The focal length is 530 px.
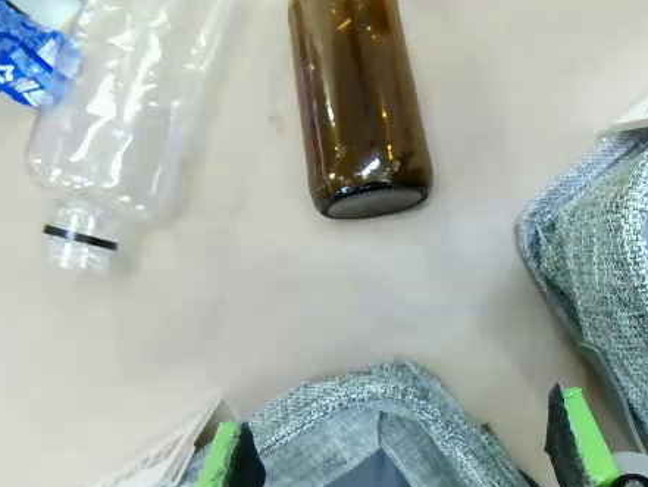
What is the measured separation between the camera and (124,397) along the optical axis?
282 mm

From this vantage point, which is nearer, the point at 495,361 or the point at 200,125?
the point at 495,361

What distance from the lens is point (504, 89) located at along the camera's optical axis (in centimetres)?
25.4

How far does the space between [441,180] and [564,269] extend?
8.5cm

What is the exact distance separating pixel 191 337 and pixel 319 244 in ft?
0.279

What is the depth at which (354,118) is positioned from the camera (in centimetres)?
22.1

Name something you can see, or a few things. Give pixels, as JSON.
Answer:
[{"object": "clear plastic bottle", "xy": [143, 80]}]

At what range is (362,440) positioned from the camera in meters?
0.237

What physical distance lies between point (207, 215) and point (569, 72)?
20.6cm

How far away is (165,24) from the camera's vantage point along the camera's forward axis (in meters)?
0.313

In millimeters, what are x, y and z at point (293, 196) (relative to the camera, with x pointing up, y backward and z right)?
(24, -273, -16)

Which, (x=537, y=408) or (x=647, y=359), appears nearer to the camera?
(x=647, y=359)

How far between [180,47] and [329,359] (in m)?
0.207

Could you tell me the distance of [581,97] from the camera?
243 mm

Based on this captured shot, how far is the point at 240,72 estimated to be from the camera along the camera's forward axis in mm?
293

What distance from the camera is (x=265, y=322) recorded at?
26.7cm

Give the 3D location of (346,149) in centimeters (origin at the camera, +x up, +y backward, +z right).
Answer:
(3.9, -22.1, 0.9)

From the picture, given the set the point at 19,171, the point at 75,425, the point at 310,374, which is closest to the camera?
the point at 310,374
